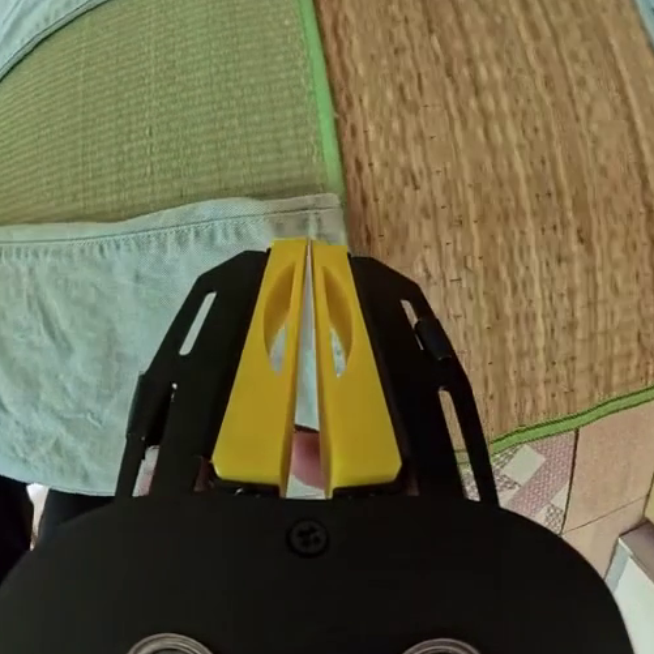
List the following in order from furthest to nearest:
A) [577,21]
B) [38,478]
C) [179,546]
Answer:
[38,478] → [577,21] → [179,546]

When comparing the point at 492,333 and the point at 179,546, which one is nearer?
the point at 179,546

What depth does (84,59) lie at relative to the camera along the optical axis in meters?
0.187

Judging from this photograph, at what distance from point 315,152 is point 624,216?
0.694 feet

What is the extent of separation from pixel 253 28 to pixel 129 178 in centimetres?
13.1

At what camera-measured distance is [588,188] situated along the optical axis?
189 mm

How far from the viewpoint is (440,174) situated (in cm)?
19.4

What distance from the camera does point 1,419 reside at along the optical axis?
24.4 centimetres

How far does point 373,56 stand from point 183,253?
0.170 meters

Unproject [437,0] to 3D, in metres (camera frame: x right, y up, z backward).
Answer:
(0.079, 0.207, -0.169)

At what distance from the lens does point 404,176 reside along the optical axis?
0.642 ft

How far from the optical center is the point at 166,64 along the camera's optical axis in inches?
7.35

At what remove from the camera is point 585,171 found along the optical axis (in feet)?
0.614

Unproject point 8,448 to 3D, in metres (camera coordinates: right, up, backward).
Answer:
(-0.283, -0.127, -0.250)

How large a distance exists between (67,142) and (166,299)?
14.7 cm

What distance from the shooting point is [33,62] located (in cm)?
18.8

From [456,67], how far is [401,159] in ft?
0.242

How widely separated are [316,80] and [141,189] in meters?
0.133

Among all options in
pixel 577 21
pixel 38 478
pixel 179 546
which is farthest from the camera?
pixel 38 478

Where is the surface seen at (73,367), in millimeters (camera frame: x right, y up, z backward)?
(-181, -37, -226)

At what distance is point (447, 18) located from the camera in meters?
0.172

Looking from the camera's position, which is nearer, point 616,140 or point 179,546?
point 179,546
